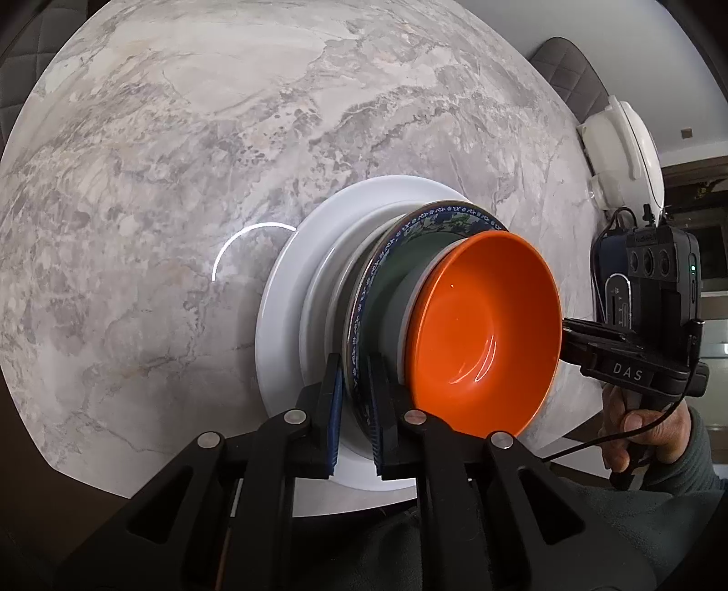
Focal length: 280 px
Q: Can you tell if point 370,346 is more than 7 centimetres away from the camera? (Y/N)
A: Y
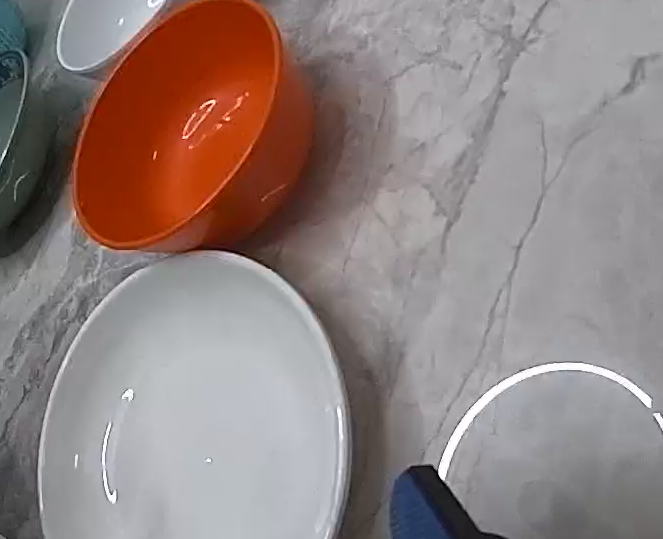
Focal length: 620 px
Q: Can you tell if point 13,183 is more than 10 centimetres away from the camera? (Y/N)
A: Y
